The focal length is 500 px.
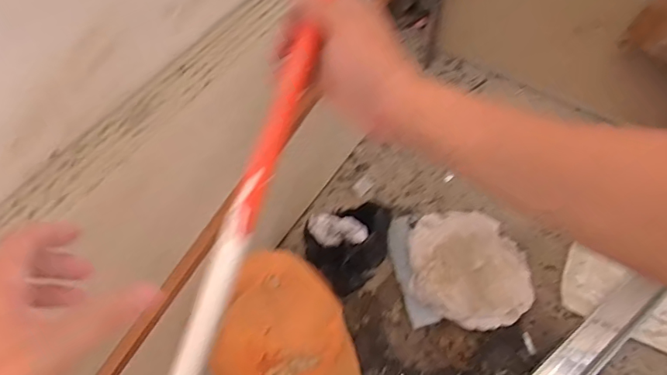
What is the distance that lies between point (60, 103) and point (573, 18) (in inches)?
31.67

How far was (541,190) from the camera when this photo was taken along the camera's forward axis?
0.305 metres

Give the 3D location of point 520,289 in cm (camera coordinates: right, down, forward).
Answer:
(26.2, 14.3, 70.5)

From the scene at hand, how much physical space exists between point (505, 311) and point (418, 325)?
11.9 cm

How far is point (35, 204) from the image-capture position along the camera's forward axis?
18.71 inches

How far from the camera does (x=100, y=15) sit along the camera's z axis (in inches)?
19.53

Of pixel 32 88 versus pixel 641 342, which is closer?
pixel 32 88

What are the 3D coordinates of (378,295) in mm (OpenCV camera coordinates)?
(63, 152, 704)

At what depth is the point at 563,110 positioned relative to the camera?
2.957 ft

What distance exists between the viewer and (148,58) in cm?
56.7

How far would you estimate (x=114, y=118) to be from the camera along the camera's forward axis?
543 millimetres

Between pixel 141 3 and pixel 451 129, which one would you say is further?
pixel 141 3

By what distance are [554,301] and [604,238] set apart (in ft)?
1.439

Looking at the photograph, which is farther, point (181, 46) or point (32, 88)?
point (181, 46)

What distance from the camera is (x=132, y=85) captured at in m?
0.560

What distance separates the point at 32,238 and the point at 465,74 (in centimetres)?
80.6

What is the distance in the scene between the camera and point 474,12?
3.270 ft

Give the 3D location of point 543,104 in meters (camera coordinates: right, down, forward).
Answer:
(0.379, -0.151, 0.908)

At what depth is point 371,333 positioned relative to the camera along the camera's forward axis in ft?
2.191

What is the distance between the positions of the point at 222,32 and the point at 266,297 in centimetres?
32.7

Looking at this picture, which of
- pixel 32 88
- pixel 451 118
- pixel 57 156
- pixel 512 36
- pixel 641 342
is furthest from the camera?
pixel 512 36

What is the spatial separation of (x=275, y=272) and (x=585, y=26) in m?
0.676

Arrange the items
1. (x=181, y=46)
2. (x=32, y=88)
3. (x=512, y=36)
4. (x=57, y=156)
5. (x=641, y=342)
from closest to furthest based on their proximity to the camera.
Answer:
(x=32, y=88)
(x=57, y=156)
(x=181, y=46)
(x=641, y=342)
(x=512, y=36)
